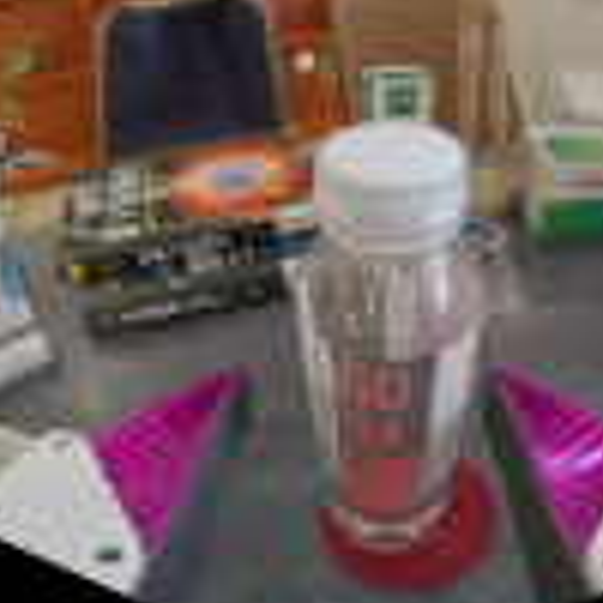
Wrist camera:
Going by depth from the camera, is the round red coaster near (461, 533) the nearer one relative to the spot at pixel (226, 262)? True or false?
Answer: True
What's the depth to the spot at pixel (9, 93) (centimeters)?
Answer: I'd say 212.4 centimeters.
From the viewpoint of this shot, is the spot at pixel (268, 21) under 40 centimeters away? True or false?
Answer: False
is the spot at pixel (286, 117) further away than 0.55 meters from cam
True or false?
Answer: True
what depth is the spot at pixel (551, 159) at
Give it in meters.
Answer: Its depth is about 0.363 meters.
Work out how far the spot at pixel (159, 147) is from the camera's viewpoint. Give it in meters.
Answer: Around 0.931 meters.
